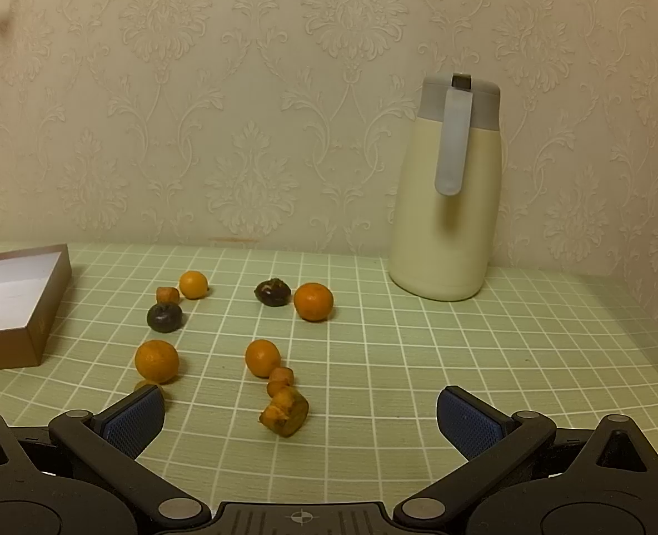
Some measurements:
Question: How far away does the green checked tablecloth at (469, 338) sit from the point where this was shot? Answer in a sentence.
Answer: It's about 0.440 m away.

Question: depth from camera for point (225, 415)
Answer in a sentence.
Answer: The camera is 0.315 m from point (225, 415).

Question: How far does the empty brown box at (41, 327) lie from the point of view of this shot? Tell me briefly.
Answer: Somewhere near 0.356 m.

